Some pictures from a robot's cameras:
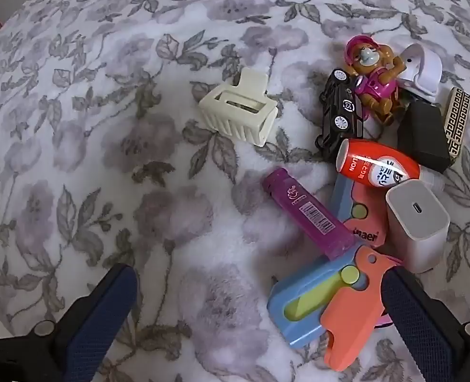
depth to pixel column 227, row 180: 22 cm
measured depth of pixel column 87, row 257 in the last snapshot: 21 cm
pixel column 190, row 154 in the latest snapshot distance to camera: 23 cm
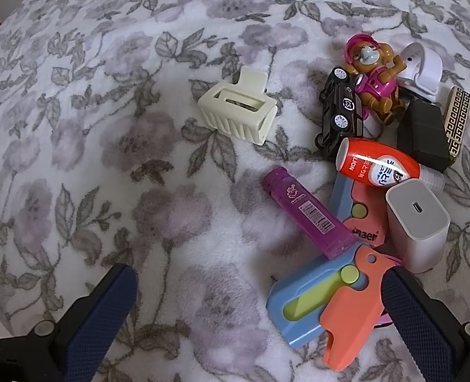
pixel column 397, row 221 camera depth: 14 cm
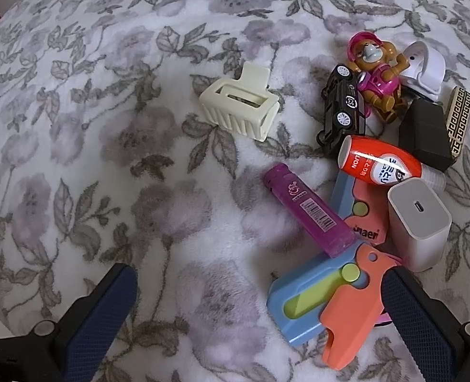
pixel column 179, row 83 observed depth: 25 cm
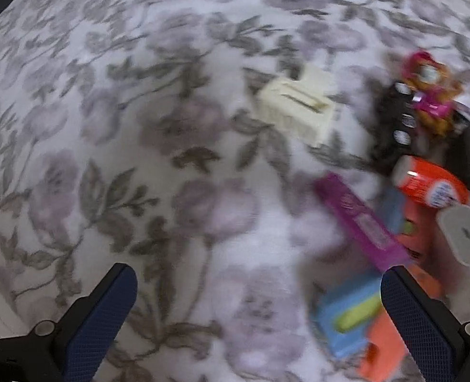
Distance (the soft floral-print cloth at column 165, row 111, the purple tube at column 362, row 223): 17 cm
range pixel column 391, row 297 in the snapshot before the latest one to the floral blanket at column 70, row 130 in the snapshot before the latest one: 29 cm
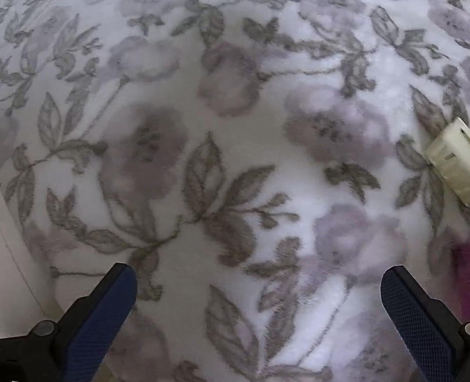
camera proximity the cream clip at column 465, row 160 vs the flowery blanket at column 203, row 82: the cream clip
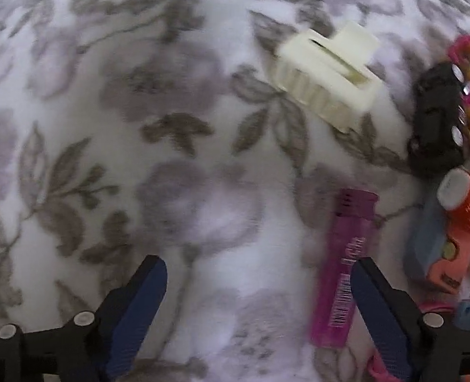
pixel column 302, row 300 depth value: 13 cm
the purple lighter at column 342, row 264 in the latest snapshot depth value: 13 cm
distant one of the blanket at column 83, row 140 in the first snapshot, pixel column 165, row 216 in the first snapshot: the blanket at column 83, row 140 in the first snapshot
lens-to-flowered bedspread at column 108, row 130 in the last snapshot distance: 15 cm
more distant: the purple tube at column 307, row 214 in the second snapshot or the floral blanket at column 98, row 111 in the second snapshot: the floral blanket
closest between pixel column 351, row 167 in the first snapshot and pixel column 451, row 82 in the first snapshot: pixel column 351, row 167 in the first snapshot
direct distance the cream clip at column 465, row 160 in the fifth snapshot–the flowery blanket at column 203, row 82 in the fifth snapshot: 18 cm
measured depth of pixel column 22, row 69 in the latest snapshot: 15 cm
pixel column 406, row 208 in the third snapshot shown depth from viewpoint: 14 cm
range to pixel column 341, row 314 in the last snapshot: 12 cm
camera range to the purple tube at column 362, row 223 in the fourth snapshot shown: 16 cm
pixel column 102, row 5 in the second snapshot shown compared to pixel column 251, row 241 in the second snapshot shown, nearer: pixel column 251, row 241 in the second snapshot shown
